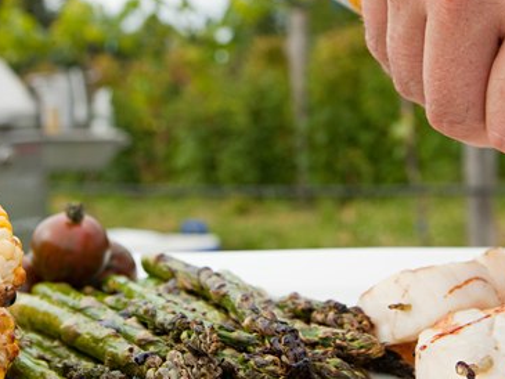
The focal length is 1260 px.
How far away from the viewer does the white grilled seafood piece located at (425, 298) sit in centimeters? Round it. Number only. 57
